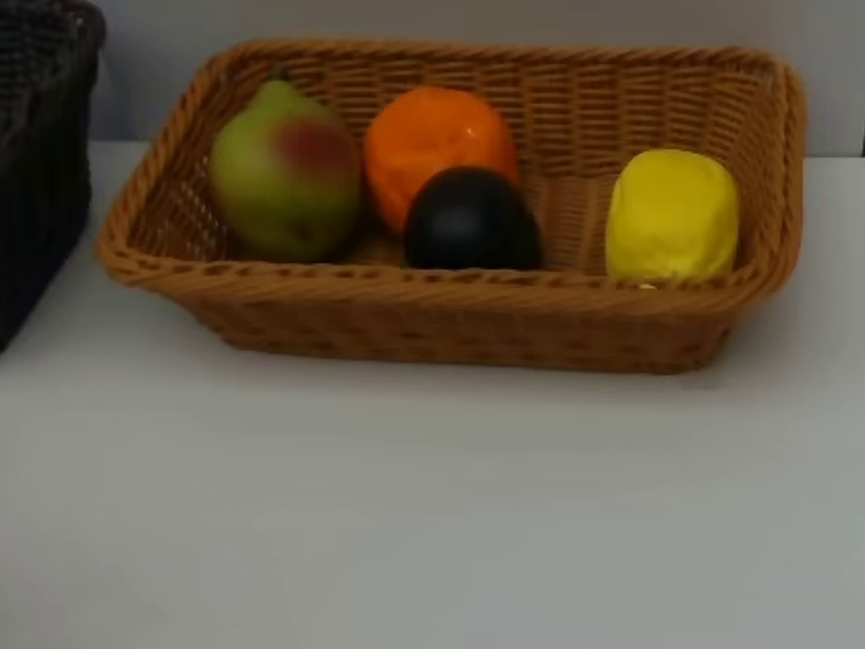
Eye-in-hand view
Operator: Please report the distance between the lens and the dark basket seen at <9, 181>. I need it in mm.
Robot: 540 millimetres
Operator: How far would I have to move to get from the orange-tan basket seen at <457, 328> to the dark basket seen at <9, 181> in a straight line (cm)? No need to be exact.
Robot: 20 centimetres
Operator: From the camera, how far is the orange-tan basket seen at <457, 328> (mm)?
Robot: 524 millimetres
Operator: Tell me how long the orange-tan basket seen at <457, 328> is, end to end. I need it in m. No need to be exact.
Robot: 0.29 metres
